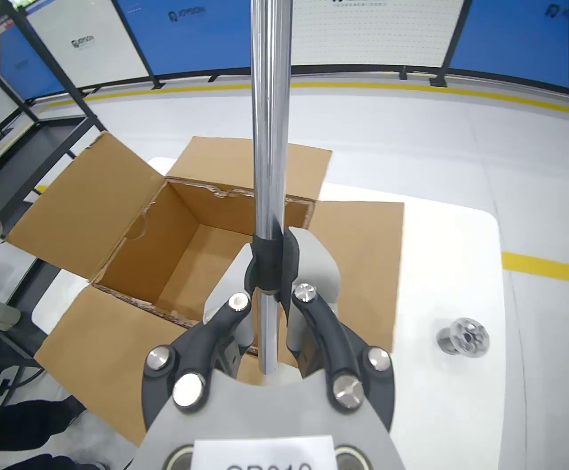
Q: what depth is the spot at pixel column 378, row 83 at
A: Roughly 1864 millimetres.
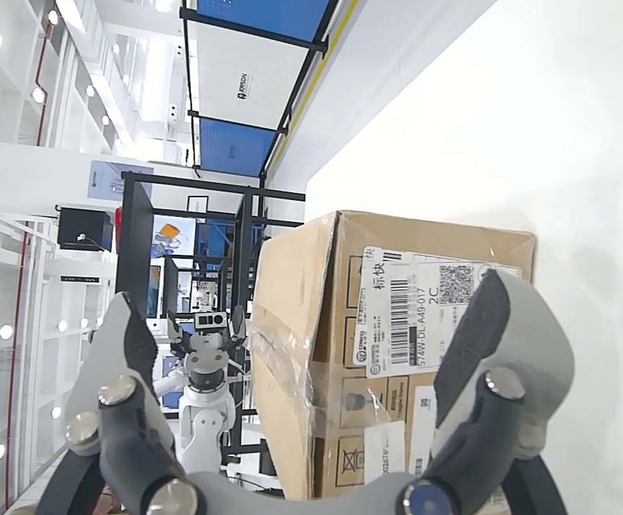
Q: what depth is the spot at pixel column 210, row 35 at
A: Roughly 2358 millimetres.
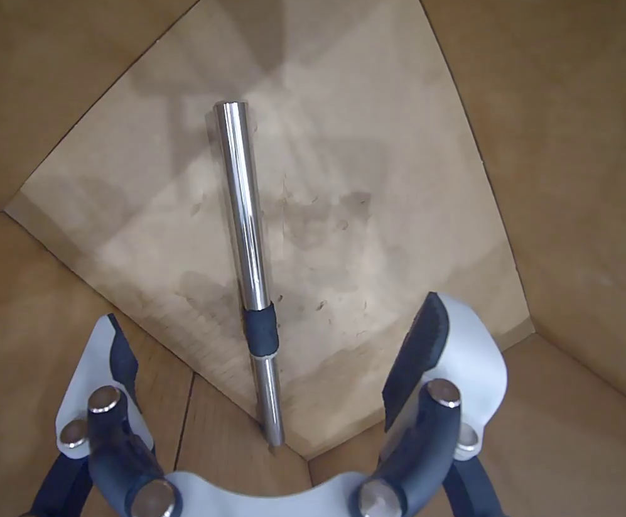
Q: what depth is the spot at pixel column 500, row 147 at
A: Roughly 182 millimetres.
